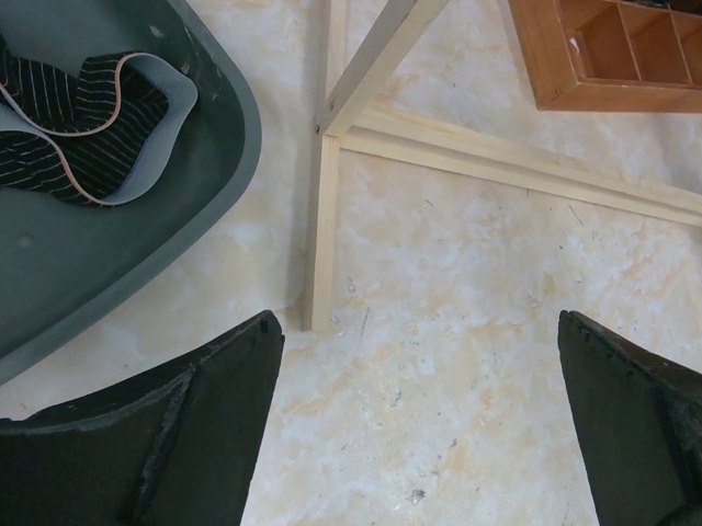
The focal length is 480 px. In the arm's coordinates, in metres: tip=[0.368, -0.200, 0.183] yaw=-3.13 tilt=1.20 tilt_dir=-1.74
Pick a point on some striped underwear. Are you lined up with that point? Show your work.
Striped underwear: pixel (64, 136)
Spot straight below the gripper: (304, 363)
Offset right in the picture ~ -0.133 m
Offset up in the picture ~ 0.097 m
Picture right, in the arm's axes = (cos(yaw), sin(yaw)) = (cos(-3.13), sin(-3.13)) = (-1.000, -0.012)
Picture up, in the arm's axes = (-sin(yaw), cos(yaw)) = (0.012, -1.000)
Move = offset right * picture right + offset up * picture up = -0.133 * (-1.000, -0.012) + 0.097 * (0.012, -1.000) = (0.134, -0.095) m
New position = tip + move = (0.368, -0.200) + (0.134, -0.095) = (0.502, -0.295) m
Distance to move = sqrt(0.134**2 + (-0.095)**2) = 0.164 m
Lined up (within 0.02 m)? 0.164 >= 0.02, so no
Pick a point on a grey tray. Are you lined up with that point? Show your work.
Grey tray: pixel (51, 260)
Spot straight below the gripper: (304, 363)
Offset right in the picture ~ -0.137 m
Offset up in the picture ~ 0.046 m
Picture right, in the arm's axes = (cos(yaw), sin(yaw)) = (cos(-3.13), sin(-3.13)) = (-1.000, -0.012)
Picture up, in the arm's axes = (-sin(yaw), cos(yaw)) = (0.012, -1.000)
Move = offset right * picture right + offset up * picture up = -0.137 * (-1.000, -0.012) + 0.046 * (0.012, -1.000) = (0.138, -0.044) m
New position = tip + move = (0.368, -0.200) + (0.138, -0.044) = (0.506, -0.244) m
Distance to move = sqrt(0.138**2 + (-0.044)**2) = 0.145 m
Lined up (within 0.02 m)? 0.145 >= 0.02, so no
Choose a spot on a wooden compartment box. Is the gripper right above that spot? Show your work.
Wooden compartment box: pixel (619, 55)
Spot straight below the gripper: (304, 363)
Offset right in the picture ~ 0.267 m
Offset up in the picture ~ 0.297 m
Picture right, in the arm's axes = (cos(yaw), sin(yaw)) = (cos(-3.13), sin(-3.13)) = (-1.000, -0.012)
Picture up, in the arm's axes = (-sin(yaw), cos(yaw)) = (0.012, -1.000)
Move = offset right * picture right + offset up * picture up = 0.267 * (-1.000, -0.012) + 0.297 * (0.012, -1.000) = (-0.263, -0.300) m
New position = tip + move = (0.368, -0.200) + (-0.263, -0.300) = (0.105, -0.500) m
Distance to move = sqrt((-0.263)**2 + (-0.300)**2) = 0.399 m
Lined up (within 0.02 m)? 0.399 >= 0.02, so no
